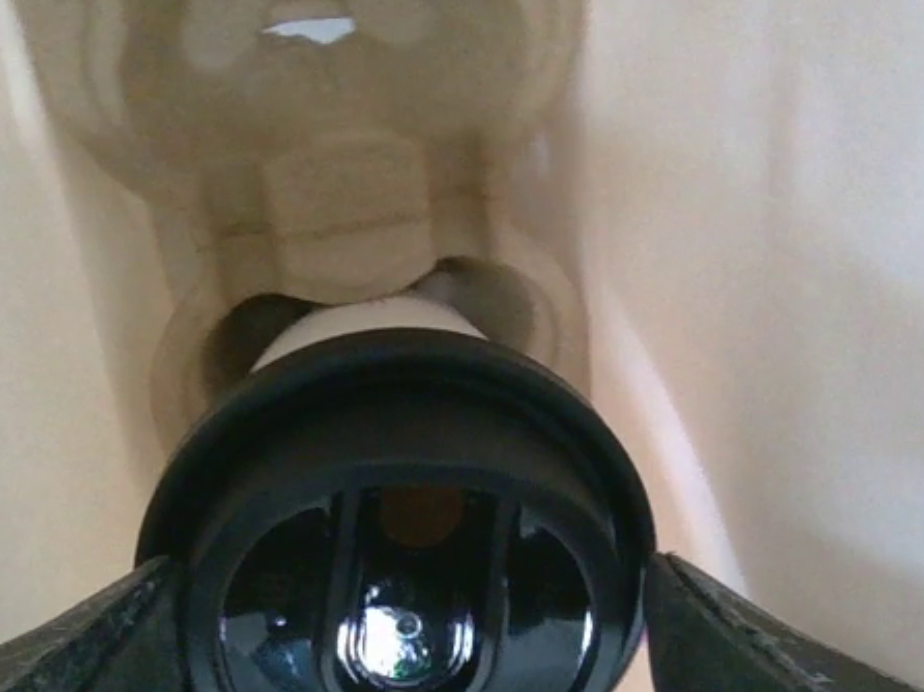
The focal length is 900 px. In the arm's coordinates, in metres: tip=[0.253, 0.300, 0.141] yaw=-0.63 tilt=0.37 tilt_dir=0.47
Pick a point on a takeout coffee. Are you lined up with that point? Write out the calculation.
Takeout coffee: pixel (396, 641)
Going straight down, the gripper lands at: (418, 572)
Error right in the image: about -0.005 m
Error up in the image: about -0.005 m
Image right, in the arm's axes = (cos(yaw), sin(yaw)) = (cos(-0.63), sin(-0.63)) = (0.808, -0.589)
Image up, in the arm's axes = (-sin(yaw), cos(yaw)) = (0.589, 0.808)
Move = error right * image right + error up * image up = -0.005 * (0.808, -0.589) + (-0.005) * (0.589, 0.808) = (-0.007, -0.001) m
Goal = tip + move = (0.253, 0.300) + (-0.007, -0.001) = (0.246, 0.299) m
Length of the move = sqrt((-0.007)^2 + (-0.001)^2) = 0.007 m
Lined up (within 0.02 m)? 0.007 < 0.02, so yes
